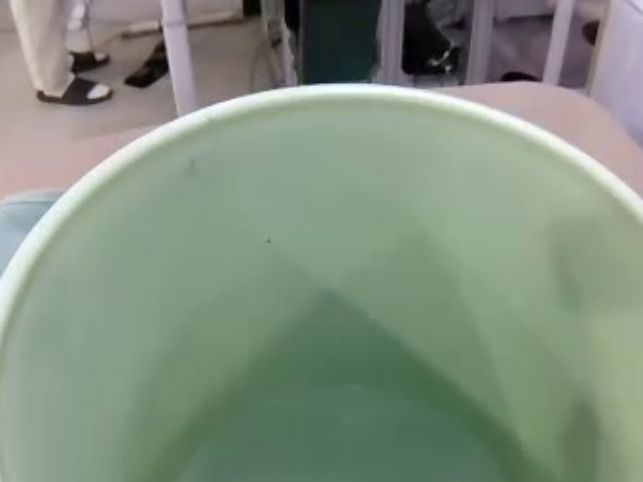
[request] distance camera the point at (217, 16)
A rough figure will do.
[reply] 293 centimetres
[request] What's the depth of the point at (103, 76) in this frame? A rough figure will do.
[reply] 259 centimetres
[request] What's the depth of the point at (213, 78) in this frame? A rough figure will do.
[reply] 247 centimetres
